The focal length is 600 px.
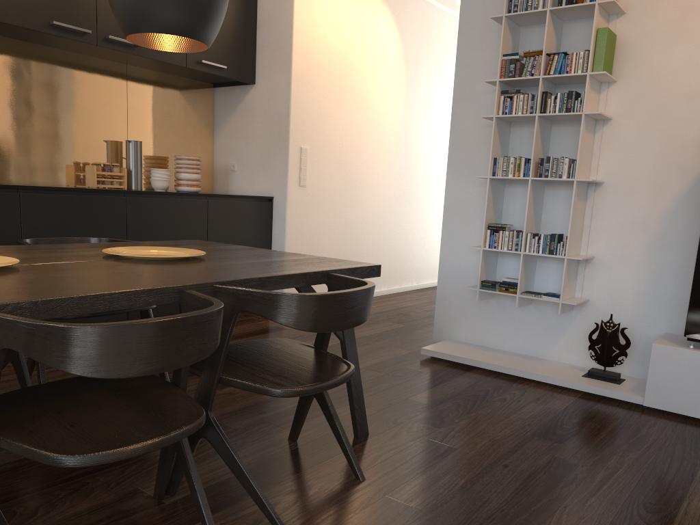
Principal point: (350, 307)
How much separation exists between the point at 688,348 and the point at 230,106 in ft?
12.2

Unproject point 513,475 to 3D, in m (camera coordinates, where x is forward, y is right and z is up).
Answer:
(2.12, 0.57, -0.59)

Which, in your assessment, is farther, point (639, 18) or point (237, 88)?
point (237, 88)

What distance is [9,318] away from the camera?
3.76 feet

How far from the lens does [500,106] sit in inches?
130

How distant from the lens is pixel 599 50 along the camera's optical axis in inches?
117

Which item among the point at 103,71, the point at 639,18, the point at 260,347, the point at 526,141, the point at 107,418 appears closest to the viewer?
the point at 107,418

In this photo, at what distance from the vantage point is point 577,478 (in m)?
2.12

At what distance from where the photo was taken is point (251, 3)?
177 inches

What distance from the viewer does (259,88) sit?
15.2 feet

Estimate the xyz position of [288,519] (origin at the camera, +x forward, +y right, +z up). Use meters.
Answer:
(1.75, -0.18, -0.61)

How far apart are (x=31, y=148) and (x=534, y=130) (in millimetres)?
3113

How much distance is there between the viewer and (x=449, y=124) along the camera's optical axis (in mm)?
6374

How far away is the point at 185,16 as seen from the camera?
1.94 metres

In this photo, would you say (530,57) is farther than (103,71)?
No

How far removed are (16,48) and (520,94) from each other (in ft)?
9.95

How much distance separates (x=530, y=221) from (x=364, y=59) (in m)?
2.54

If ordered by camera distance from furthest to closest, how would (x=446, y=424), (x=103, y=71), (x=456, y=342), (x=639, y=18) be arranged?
(x=103, y=71) > (x=456, y=342) > (x=639, y=18) > (x=446, y=424)

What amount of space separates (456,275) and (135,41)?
2.32m

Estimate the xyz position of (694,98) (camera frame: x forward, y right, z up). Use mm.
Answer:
(2925, 1666, 1016)

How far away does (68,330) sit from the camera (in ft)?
3.65

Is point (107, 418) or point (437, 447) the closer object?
point (107, 418)

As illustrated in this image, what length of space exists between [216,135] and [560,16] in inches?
113
